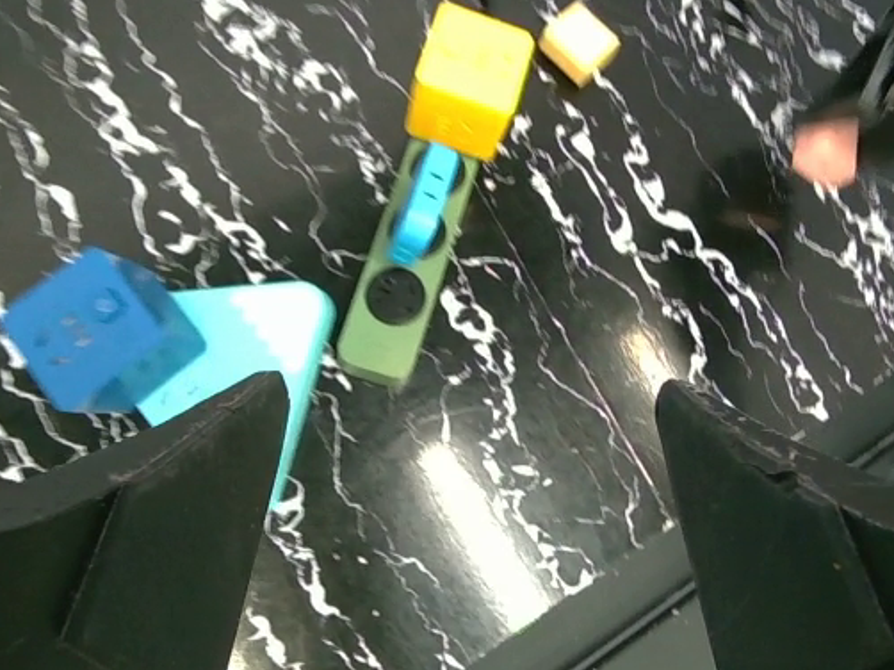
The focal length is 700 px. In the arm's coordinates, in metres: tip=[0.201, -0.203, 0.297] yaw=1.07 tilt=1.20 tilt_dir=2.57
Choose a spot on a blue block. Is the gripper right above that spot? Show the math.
Blue block: at (100, 334)
Where the gripper would land: (385, 487)
Error right in the picture ~ -0.141 m
Error up in the picture ~ 0.058 m
Picture right, in the arm's axes = (cos(yaw), sin(yaw)) = (cos(1.07), sin(1.07)) = (0.480, 0.877)
Picture up, in the arm's axes = (-sin(yaw), cos(yaw)) = (-0.877, 0.480)
Move = error right * picture right + error up * picture up = -0.141 * (0.480, 0.877) + 0.058 * (-0.877, 0.480) = (-0.119, -0.096) m
Target = tip + move = (0.201, -0.203) + (-0.119, -0.096) = (0.082, -0.299) m
Length of the move = sqrt((-0.119)**2 + (-0.096)**2) = 0.153 m
Lined up (within 0.02 m)? 0.153 >= 0.02, so no
